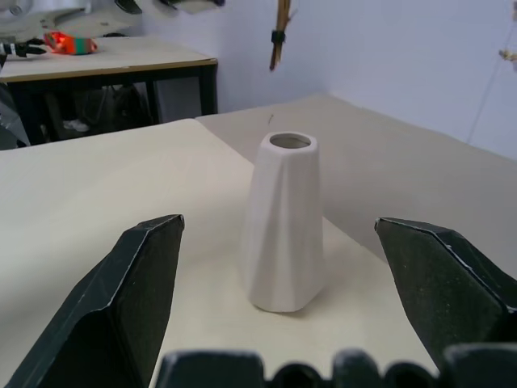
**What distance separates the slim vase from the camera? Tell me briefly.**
In this image, the depth of the slim vase is roughly 0.253 m.

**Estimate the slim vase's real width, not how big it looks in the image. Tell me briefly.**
A grasp on the slim vase requires a jaw opening of about 0.063 m.

